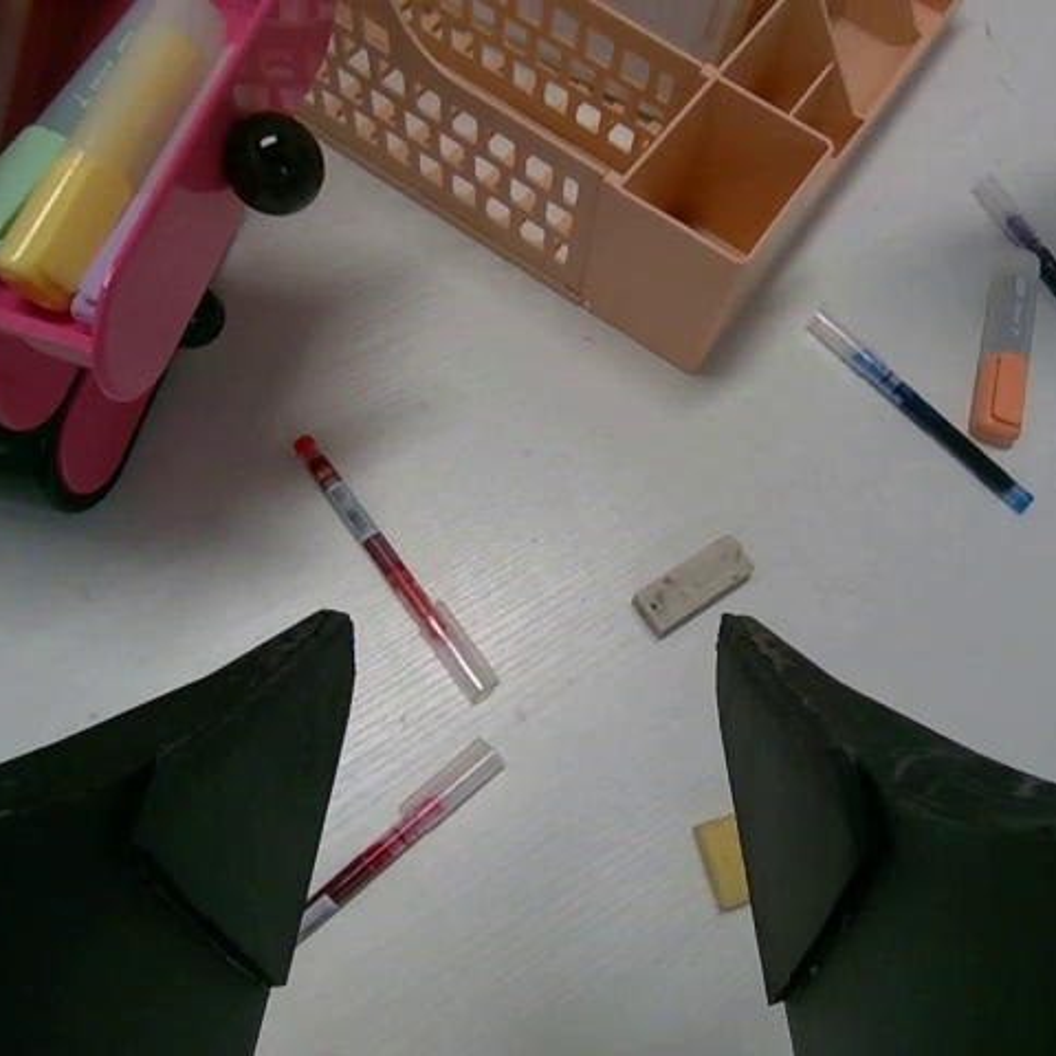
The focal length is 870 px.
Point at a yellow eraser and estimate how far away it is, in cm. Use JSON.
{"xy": [718, 837], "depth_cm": 34.6}
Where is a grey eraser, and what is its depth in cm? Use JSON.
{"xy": [722, 566], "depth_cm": 38.8}
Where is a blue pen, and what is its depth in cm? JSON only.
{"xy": [845, 346], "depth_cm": 44.2}
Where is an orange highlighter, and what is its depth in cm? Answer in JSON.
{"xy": [1002, 386], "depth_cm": 42.8}
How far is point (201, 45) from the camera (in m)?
0.277
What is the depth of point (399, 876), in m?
0.337
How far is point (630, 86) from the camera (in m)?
0.414
